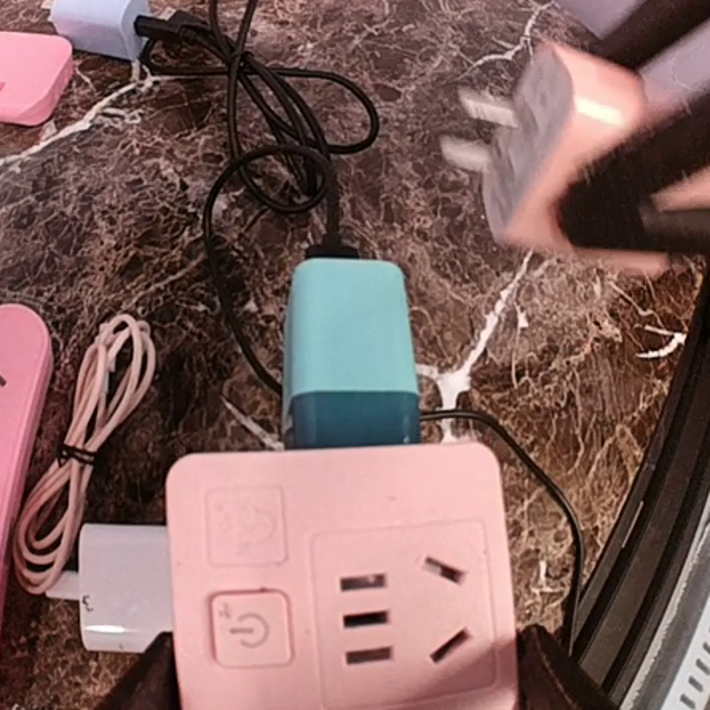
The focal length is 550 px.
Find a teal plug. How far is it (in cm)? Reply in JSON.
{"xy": [350, 355], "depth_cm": 11.1}
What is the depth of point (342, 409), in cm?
10.6
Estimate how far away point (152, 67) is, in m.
0.249
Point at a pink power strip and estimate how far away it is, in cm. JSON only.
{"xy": [343, 576], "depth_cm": 8.4}
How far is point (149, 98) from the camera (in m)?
0.242
